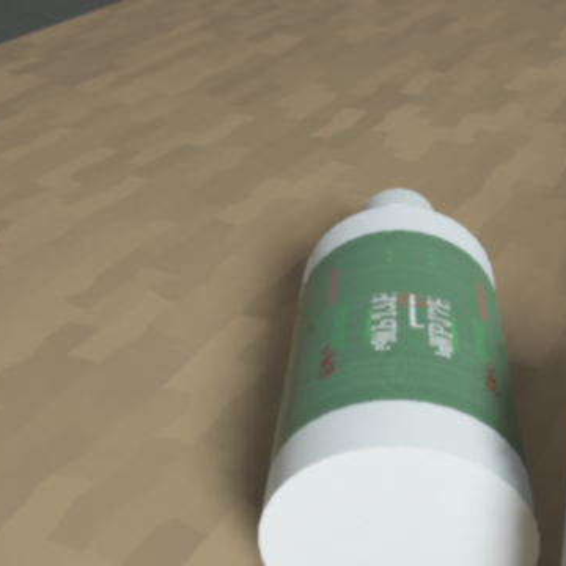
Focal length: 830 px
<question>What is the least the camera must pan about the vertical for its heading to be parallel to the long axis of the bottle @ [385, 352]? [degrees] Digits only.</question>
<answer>9</answer>
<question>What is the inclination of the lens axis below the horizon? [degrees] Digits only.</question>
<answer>33</answer>
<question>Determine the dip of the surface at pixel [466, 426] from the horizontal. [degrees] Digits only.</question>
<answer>27</answer>
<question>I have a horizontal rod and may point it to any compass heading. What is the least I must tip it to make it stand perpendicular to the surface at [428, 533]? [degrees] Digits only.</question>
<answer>0</answer>
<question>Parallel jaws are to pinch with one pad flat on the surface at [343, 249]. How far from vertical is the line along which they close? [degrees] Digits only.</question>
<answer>31</answer>
